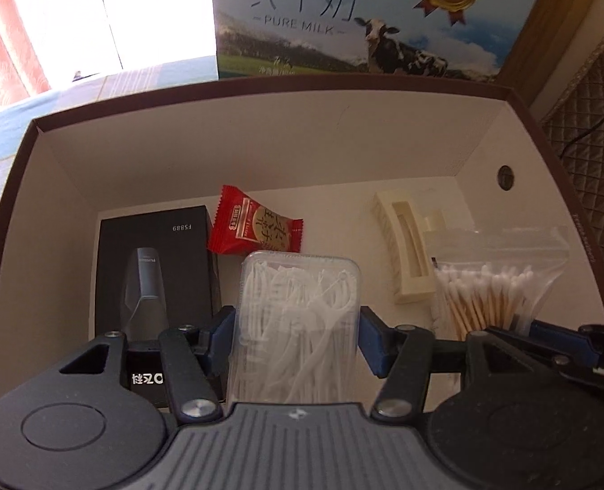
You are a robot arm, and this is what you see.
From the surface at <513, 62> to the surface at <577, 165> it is 227 mm.
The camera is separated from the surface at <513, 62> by 460 mm.
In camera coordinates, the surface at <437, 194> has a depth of 289 mm.
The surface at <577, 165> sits 451 mm from the camera.
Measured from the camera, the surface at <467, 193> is 284 mm away.
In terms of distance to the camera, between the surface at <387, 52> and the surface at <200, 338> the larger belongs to the surface at <387, 52>.
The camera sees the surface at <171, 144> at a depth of 200 mm.
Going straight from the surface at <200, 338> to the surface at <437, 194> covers 254 mm.
